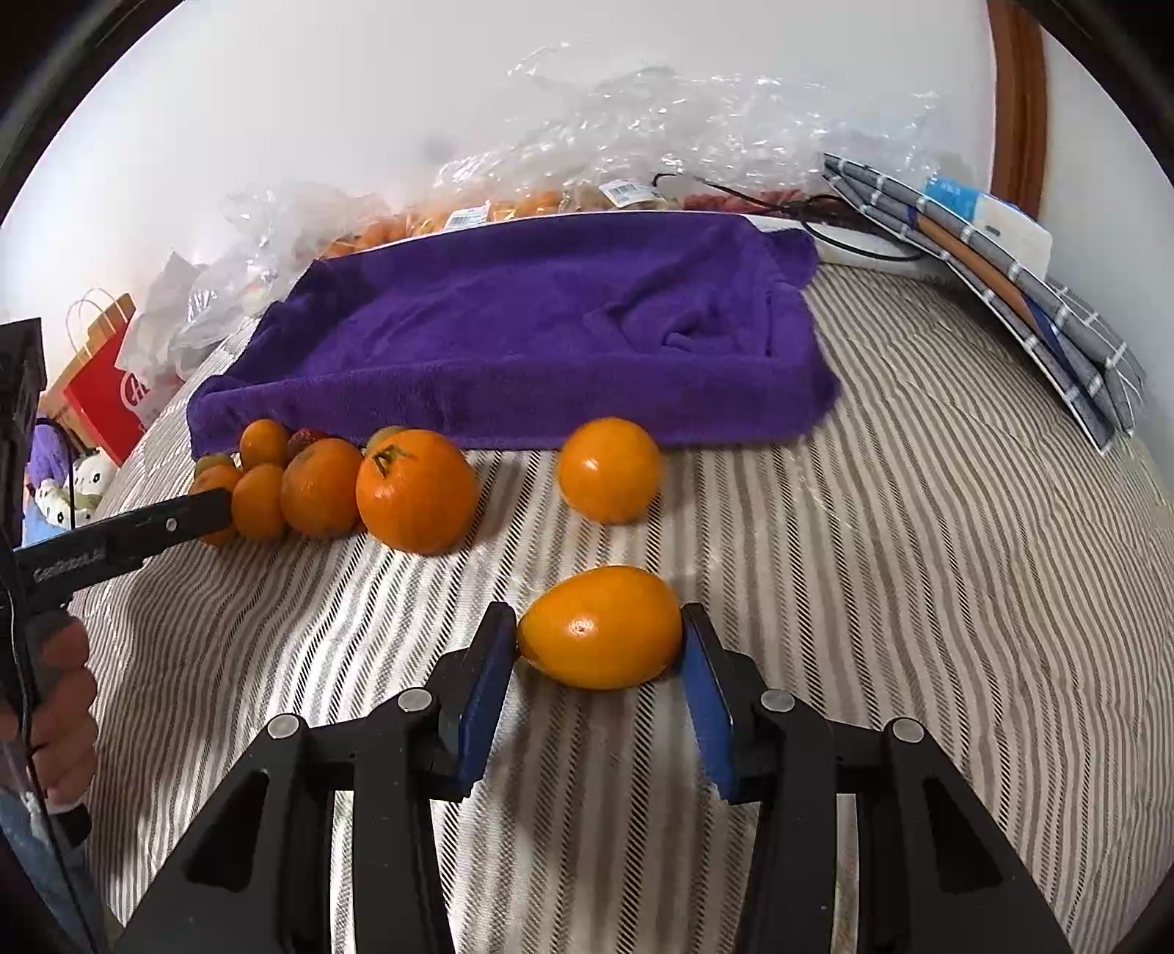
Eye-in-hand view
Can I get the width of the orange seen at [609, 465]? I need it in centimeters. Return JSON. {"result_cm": 3.3}
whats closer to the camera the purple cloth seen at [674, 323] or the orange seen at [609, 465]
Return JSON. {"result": "orange"}
